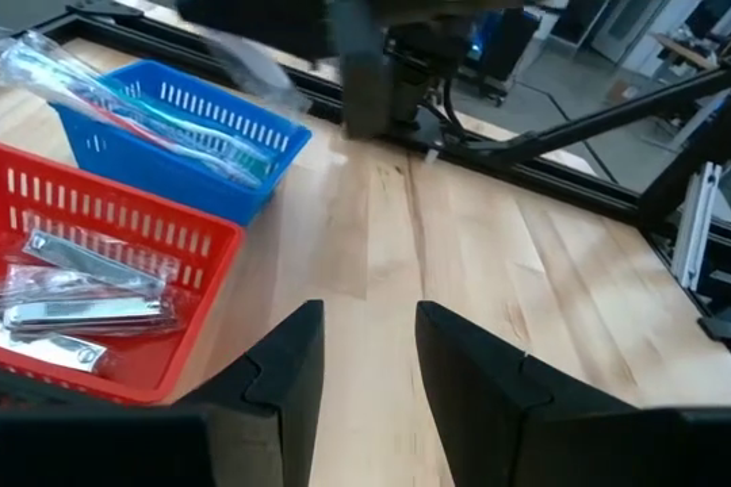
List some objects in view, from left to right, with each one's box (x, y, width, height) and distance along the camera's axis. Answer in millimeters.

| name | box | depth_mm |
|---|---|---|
| metal part in plastic bag | [4, 298, 168, 36] | 229 |
| metal part in plastic bag | [23, 230, 142, 66] | 244 |
| blue plastic basket | [51, 61, 260, 165] | 290 |

